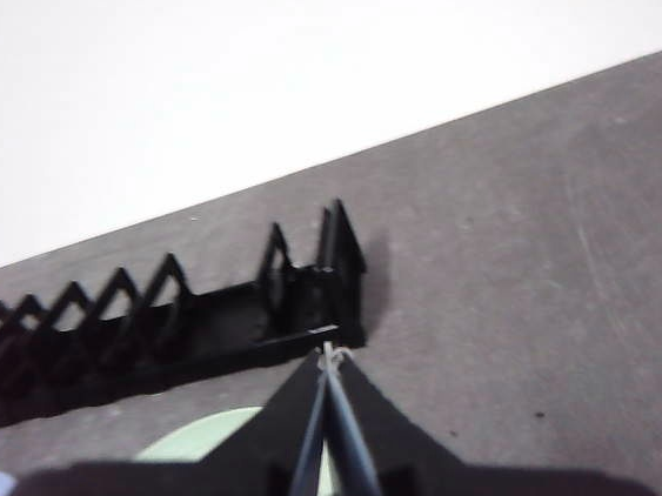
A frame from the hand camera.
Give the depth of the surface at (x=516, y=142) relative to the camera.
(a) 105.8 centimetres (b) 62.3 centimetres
(b) 62.3 centimetres
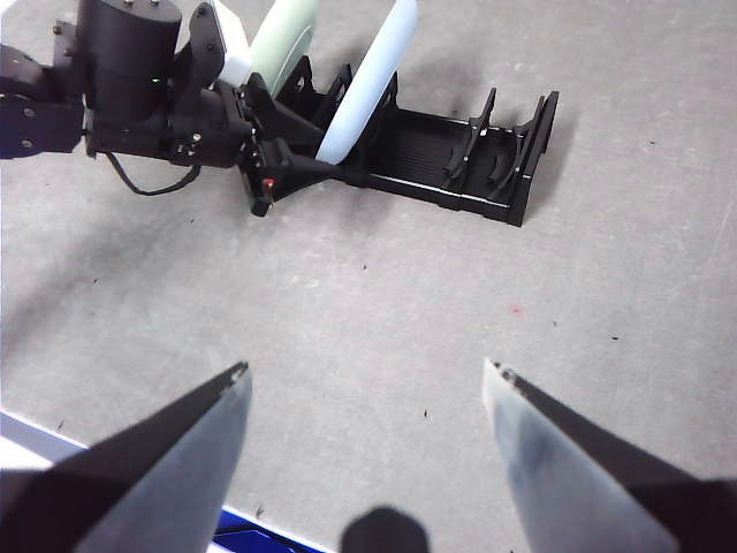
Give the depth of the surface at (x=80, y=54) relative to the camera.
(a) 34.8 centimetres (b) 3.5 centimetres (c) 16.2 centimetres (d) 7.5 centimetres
(a) 34.8 centimetres
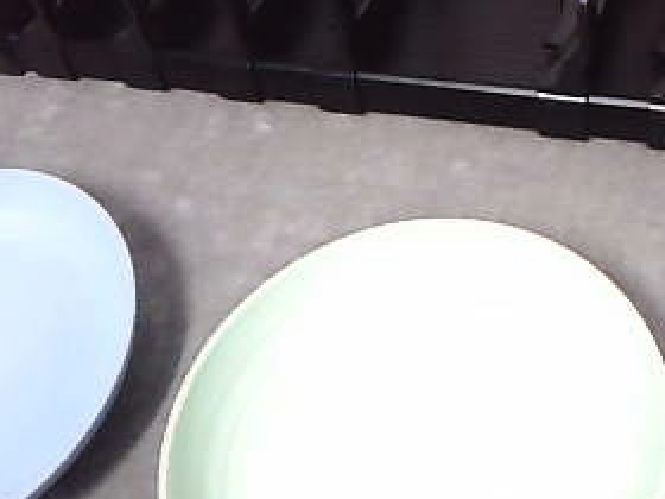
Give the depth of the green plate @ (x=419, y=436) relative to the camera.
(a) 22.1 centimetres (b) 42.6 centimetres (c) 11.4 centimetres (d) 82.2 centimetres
(b) 42.6 centimetres
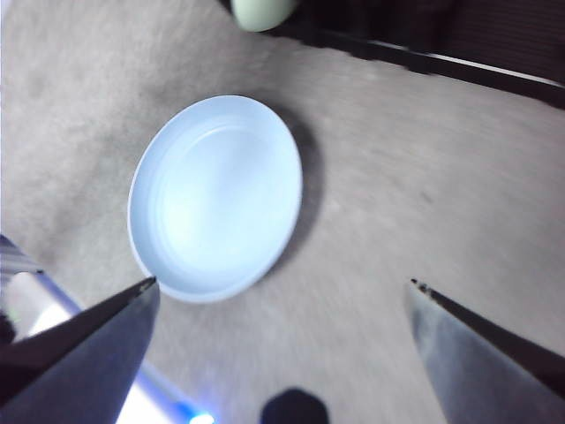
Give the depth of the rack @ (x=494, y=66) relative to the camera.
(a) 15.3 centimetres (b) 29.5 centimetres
(b) 29.5 centimetres
